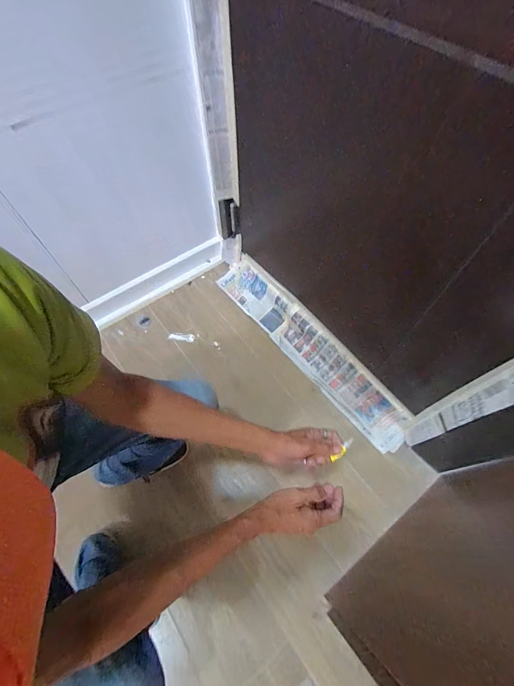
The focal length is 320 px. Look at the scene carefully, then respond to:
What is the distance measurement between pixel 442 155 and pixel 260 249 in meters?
0.61

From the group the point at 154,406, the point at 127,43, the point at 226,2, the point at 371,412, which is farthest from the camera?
the point at 371,412

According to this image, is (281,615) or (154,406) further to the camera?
(281,615)

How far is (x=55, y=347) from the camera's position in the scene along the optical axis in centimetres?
29.2

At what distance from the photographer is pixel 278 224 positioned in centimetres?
109.9

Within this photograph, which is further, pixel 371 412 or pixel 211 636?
pixel 371 412

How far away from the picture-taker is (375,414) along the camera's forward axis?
3.310 ft

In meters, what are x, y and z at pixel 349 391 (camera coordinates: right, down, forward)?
(0.303, 0.159, 1.034)

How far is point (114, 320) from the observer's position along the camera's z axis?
4.049 ft

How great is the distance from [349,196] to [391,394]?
1.987ft

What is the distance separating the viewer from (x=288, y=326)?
3.722 ft

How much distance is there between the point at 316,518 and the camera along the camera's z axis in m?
0.48

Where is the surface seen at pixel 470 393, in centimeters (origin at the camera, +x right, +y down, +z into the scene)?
(46.2, 10.8, 68.1)

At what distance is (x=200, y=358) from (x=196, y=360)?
14mm

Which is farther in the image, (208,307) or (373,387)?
(208,307)

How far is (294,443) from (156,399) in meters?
0.24

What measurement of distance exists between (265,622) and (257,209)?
3.961 feet

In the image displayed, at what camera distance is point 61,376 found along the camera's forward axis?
0.32 metres

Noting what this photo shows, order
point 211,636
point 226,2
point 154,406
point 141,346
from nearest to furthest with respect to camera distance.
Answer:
point 154,406, point 226,2, point 211,636, point 141,346

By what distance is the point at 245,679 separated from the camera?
29.76 inches

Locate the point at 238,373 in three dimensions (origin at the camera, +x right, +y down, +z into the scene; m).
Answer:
(-0.064, 0.106, 1.107)

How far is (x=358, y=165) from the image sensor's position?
2.890ft

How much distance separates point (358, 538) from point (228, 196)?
110.9 cm
